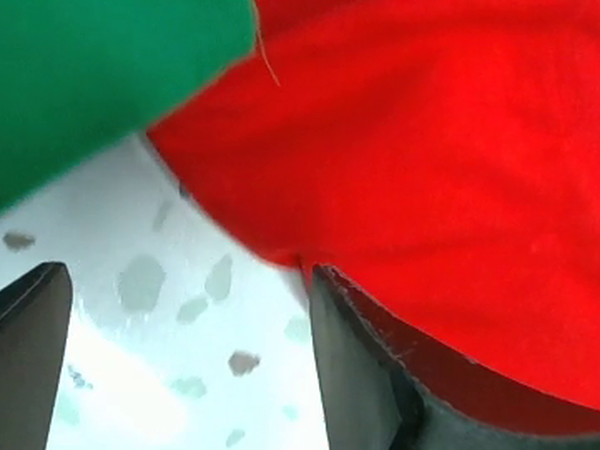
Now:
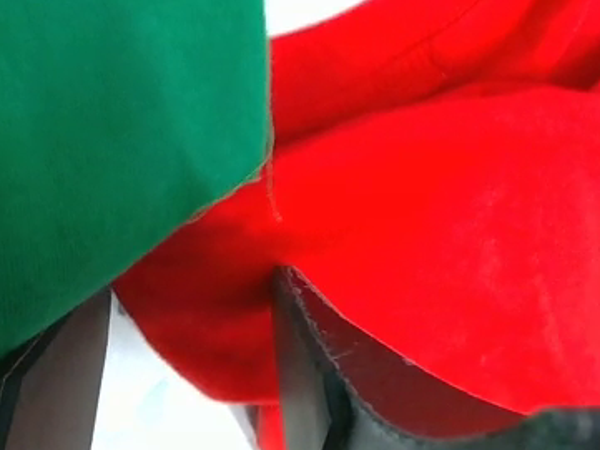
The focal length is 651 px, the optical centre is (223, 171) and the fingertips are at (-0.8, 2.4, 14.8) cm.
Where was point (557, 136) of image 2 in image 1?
[543, 12]
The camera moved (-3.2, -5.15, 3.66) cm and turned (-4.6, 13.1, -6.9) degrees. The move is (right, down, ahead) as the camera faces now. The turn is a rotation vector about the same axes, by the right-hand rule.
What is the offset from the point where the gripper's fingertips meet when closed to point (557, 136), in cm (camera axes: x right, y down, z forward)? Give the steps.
Same point in image 1: (543, 12)
Lens distortion: small
With the camera's turn undone = (543, 12) rotated by (4.6, -13.1, 6.9) degrees = (397, 0)
Parallax in x = 397 - 557 = -160 px
Pixels from centre = 397 - 223 = 174 px
Depth = (focal length · move right - pixels from centre · move ahead) / parallax = (651 · (-3.2) - 174 · 3.66) / (-160) = (-2083.2 - 636.84) / (-160) = -2720.04 / (-160) = 17.0 cm
Right of the camera = (x - centre x) · depth / focal length = (557 - 223) · 17.0 / 651 = 8.7 cm
Down from the camera = (y - centre y) · depth / focal length = (136 - 171) · 17.0 / 651 = -0.9 cm
Offset = (right, down, depth) - fingertips = (8.7, -0.9, 17.0) - (-0.8, 2.4, 14.8) = (9.5, -3.3, 2.2) cm
Between the fingers? no
